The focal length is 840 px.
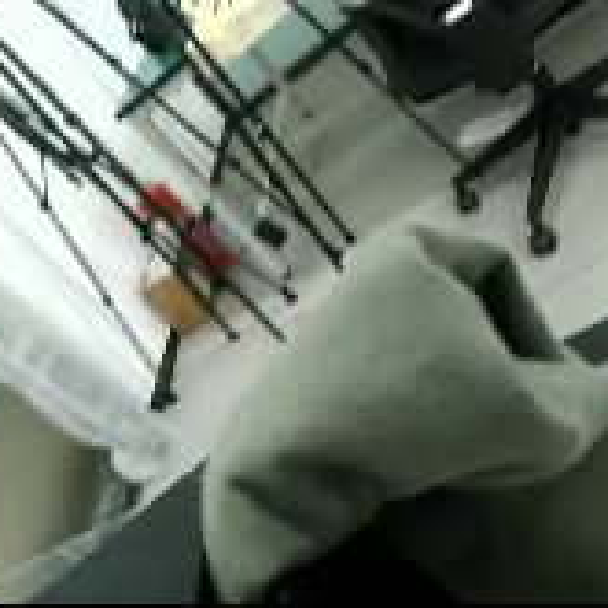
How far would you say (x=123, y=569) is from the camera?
13.1 centimetres

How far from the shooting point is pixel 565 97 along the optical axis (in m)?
2.420

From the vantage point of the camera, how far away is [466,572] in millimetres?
163

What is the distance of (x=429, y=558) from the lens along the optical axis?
163 millimetres

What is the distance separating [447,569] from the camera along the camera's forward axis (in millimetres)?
164

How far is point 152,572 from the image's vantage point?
0.130 meters
